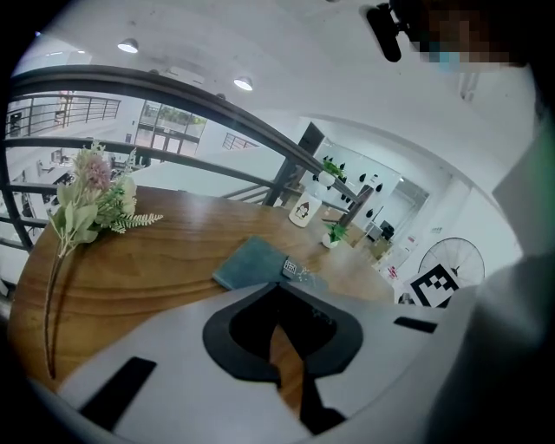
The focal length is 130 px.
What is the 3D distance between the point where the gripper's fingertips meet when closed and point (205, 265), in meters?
0.144

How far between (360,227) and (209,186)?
381.5 centimetres

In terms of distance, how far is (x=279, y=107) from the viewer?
9.383ft

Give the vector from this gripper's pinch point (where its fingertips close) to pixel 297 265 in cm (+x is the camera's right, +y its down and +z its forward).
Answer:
(3.8, 4.8, 16.3)

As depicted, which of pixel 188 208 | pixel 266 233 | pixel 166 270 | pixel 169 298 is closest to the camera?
pixel 169 298

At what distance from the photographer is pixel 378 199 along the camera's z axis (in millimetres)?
3077

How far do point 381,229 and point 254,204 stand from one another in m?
5.687

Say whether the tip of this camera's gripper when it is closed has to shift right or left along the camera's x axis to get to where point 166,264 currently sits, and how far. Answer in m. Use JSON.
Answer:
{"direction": "left", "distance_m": 0.167}

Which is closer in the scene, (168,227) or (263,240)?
(168,227)

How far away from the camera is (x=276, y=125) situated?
10.864 feet

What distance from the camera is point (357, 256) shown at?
564mm

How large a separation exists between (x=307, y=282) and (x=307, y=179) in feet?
15.074

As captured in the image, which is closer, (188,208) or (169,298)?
(169,298)

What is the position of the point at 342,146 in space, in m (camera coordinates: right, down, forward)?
(2.152, -2.413, 3.740)

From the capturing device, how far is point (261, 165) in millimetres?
2198

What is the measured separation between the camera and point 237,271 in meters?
0.192

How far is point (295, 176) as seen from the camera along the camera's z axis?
2.660m

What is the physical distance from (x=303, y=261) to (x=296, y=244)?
0.069m

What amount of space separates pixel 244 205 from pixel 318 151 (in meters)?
4.658

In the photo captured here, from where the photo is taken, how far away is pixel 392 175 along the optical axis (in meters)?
2.818

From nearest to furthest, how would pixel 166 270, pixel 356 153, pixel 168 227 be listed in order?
pixel 166 270 → pixel 168 227 → pixel 356 153

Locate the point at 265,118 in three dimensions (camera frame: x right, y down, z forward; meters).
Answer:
(-0.346, -3.173, 3.522)

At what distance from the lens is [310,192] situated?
18.36 inches

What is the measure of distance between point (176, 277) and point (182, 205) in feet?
0.614

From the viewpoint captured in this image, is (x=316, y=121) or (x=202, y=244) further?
(x=316, y=121)

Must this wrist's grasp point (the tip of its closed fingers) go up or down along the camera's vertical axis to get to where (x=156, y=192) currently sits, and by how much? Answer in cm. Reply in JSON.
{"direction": "up", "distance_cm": 12.0}

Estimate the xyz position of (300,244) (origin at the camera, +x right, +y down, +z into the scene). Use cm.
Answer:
(7.3, 7.8, 39.8)
